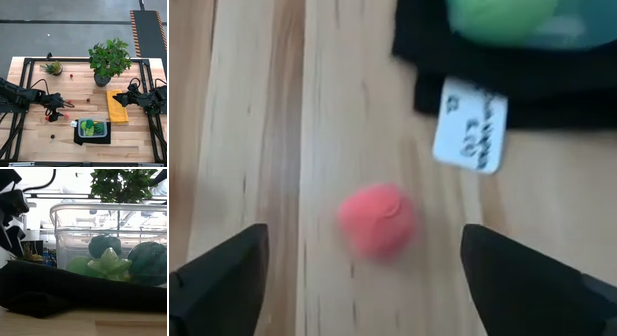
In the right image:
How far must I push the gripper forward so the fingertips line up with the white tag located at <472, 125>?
97 mm
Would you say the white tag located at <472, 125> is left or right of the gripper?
Right
